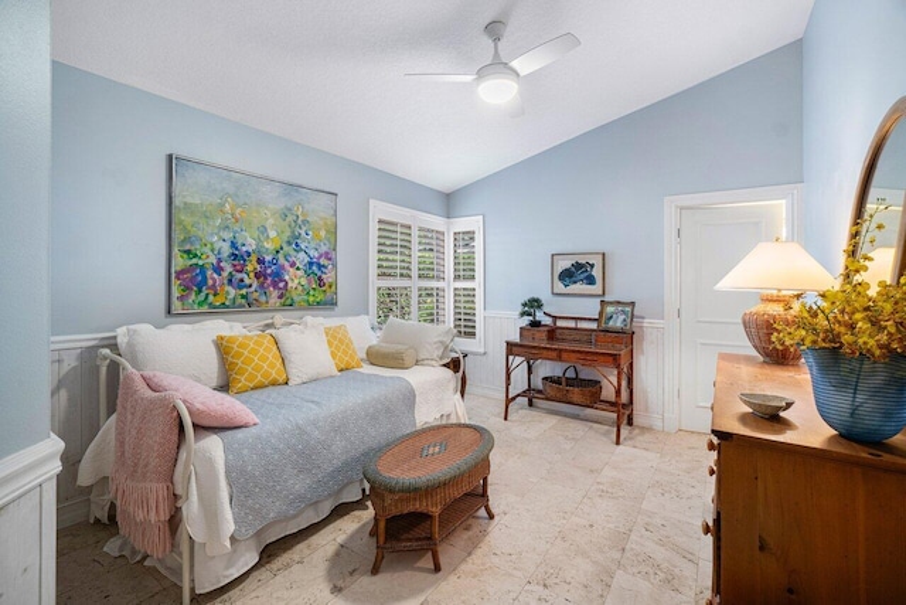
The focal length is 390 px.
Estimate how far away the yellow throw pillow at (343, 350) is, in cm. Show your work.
Edge pixels: (332, 325), (350, 369)
Physical size ~ 37.1 cm
Apparent size = sqrt((350 - 332)**2 + (369 - 325)**2) = 48 px
Distance = focal length * physical size / apparent size = 390 * 37.1 / 48 = 301.4 cm
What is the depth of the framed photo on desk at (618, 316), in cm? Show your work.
Edge pixels: (598, 316), (634, 316)
Physical size ~ 33.4 cm
Apparent size = 634 - 598 = 36 px
Distance = focal length * physical size / apparent size = 390 * 33.4 / 36 = 361.8 cm
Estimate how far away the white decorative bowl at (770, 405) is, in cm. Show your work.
Edge pixels: (738, 397), (794, 403)
Physical size ~ 14.8 cm
Apparent size = sqrt((794 - 738)**2 + (403 - 397)**2) = 56 px
Distance = focal length * physical size / apparent size = 390 * 14.8 / 56 = 103.1 cm
